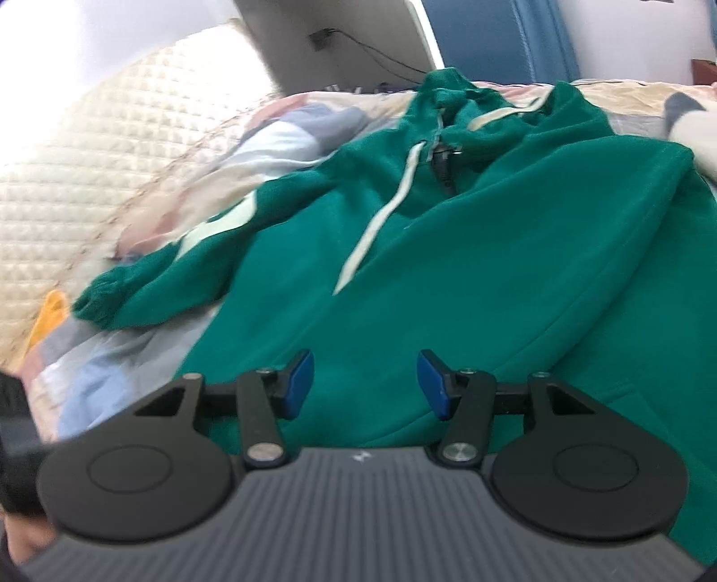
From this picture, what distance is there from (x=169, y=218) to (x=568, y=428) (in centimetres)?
68.3

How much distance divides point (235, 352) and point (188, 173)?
0.790 meters

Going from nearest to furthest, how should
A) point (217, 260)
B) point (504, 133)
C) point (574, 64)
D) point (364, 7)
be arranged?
point (504, 133)
point (217, 260)
point (364, 7)
point (574, 64)

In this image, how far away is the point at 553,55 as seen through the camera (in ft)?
4.661

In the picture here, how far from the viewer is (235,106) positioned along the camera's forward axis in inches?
37.70

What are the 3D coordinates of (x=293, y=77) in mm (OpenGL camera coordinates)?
(-281, 846, -1161)

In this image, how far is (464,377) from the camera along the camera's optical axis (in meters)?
0.098

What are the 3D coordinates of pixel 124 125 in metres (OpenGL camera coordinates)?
(-0.674, 0.451, -0.692)

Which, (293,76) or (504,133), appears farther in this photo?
(293,76)

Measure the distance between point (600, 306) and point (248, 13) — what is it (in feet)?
4.783

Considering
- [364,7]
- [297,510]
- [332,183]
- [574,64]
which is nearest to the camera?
[297,510]

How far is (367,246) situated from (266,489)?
0.281m

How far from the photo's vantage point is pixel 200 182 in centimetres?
57.4

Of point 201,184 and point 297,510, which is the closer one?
point 297,510

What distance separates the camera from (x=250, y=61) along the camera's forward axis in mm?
977

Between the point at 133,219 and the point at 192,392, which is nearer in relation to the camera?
the point at 192,392

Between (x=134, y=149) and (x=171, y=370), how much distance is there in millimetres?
733

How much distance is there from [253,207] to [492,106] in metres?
0.415

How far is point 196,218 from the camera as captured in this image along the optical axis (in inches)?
21.26

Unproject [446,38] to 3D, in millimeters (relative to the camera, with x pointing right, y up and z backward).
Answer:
(348, 1019, -1082)

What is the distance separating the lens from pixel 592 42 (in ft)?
4.284

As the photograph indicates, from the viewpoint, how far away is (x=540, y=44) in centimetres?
140.6

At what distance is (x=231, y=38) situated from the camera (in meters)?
0.900
